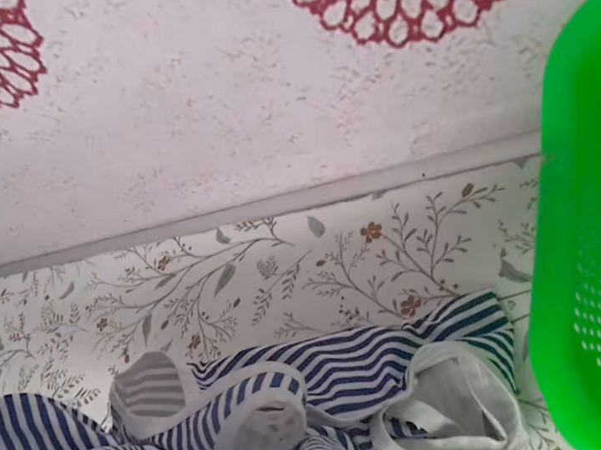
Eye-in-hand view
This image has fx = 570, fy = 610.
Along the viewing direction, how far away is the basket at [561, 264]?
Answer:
27.0 cm
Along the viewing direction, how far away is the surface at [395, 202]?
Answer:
46.4 cm
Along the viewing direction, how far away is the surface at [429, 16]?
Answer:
40.0 cm
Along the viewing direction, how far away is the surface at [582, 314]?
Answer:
27.0 cm
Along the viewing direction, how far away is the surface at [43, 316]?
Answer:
65.9 cm
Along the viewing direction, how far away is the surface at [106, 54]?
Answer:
46.7 cm
